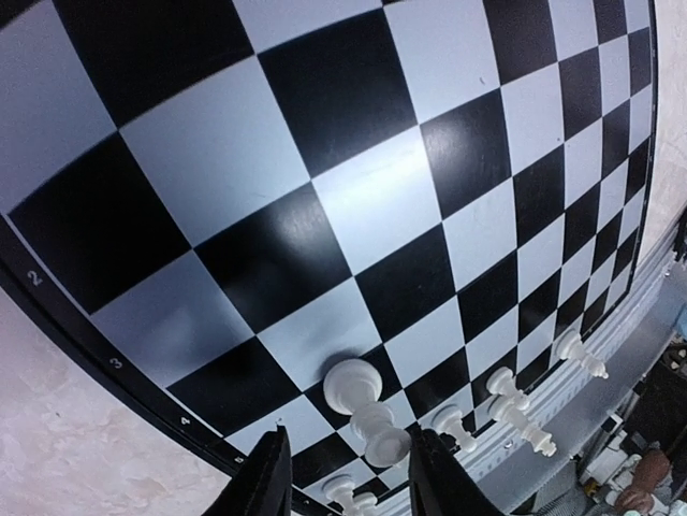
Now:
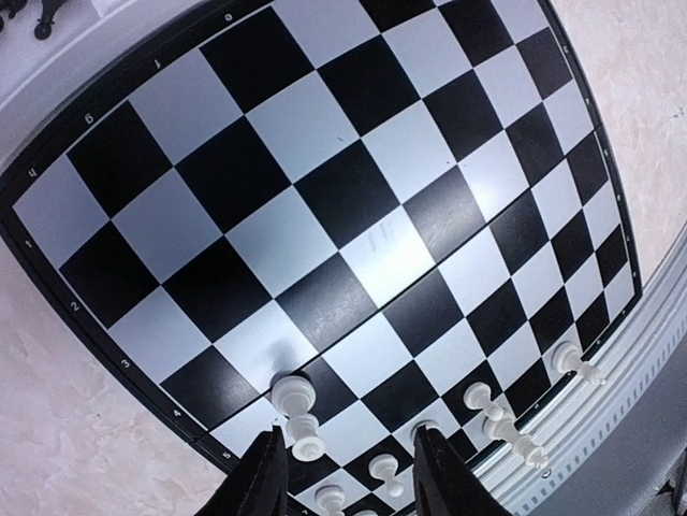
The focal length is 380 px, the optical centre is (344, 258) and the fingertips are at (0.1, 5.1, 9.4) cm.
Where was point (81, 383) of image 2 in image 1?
[33, 375]
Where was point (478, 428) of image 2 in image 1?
[485, 409]
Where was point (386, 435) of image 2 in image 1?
[412, 422]
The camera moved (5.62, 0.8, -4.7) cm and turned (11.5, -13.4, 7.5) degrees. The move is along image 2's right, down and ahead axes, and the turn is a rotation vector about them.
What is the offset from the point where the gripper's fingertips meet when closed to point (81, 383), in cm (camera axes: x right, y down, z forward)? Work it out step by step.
Same point in image 1: (33, 375)
Lens distortion: large, but it has little effect on this depth
Corrected for the turn = (33, 375) rotated by (-11.5, 13.4, -7.5) degrees = (160, 474)
Disparity in y = 474 − 383 = 91 px
Pixels from centre = 474 − 258 = 216 px
Depth = (focal length × move down − pixels from centre × move ahead) ÷ disparity = (380 × 0.8 − 216 × (-4.7)) ÷ 91 = (304 − (-1015.2)) ÷ 91 = 1319.2 ÷ 91 = 14.5 cm
Right of the camera ≈ -12.7 cm
Down from the camera ≈ 6.0 cm
From the fingertips = (right, down, depth) − fingertips = (-12.7, 6.0, 14.5) − (0.1, 5.1, 9.4) = (-12.8, 0.9, 5.1) cm
Would closing now pinch that exact spot? no
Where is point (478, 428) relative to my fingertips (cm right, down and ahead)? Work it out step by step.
Same point in image 1: (485, 409)
Lens distortion: large, but it has little effect on this depth
Corrected for the turn = (485, 409) rotated by (-11.5, 13.4, -7.5) degrees = (654, 505)
Disparity in x = 654 − 478 = 176 px
Pixels from centre = 654 − 344 = 310 px
Depth = (focal length × move right − pixels from centre × move ahead) ÷ disparity = (380 × 5.62 − 310 × (-4.7)) ÷ 176 = (2135.6 − (-1457)) ÷ 176 = 3592.6 ÷ 176 = 20.4 cm
Right of the camera ≈ 8.1 cm
Down from the camera ≈ 10.2 cm
From the fingertips = (right, down, depth) − fingertips = (8.1, 10.2, 20.4) − (0.1, 5.1, 9.4) = (8.0, 5.1, 11.0) cm
Would closing now pinch that exact spot? no
